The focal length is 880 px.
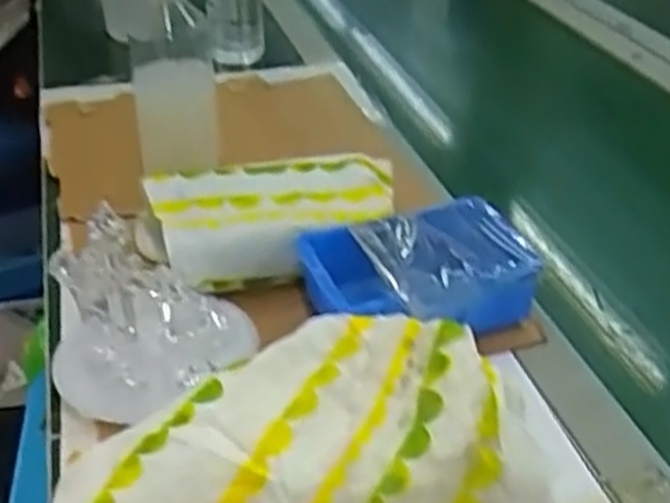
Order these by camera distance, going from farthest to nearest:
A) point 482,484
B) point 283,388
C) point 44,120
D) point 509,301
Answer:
point 44,120 → point 509,301 → point 283,388 → point 482,484

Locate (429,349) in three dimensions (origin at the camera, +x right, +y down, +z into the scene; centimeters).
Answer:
(5.2, 5.4, 48.6)

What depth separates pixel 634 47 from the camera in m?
1.04

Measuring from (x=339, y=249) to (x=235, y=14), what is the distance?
0.49 metres

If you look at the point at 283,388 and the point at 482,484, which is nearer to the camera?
the point at 482,484

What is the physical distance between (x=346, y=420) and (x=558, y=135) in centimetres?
131.6

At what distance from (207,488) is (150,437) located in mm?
49

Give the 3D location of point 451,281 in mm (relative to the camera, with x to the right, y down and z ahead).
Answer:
(75, 19, 560)

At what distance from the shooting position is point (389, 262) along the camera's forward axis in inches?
23.50

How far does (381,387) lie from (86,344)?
0.23m

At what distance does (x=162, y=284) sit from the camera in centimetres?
50.6

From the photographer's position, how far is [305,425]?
0.47m

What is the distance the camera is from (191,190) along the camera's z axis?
0.68 metres

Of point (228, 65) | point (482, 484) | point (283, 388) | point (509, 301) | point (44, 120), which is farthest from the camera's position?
point (228, 65)

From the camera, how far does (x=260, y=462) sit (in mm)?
452

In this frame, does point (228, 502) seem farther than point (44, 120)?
No

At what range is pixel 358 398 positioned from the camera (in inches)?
18.79

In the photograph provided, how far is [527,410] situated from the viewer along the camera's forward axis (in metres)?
0.50

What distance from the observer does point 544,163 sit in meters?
1.71

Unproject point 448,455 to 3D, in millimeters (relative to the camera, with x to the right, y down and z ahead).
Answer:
(57, 103, 440)

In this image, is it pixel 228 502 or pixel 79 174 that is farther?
pixel 79 174

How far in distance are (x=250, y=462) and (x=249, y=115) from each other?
1.958ft

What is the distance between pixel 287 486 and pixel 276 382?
0.08 meters
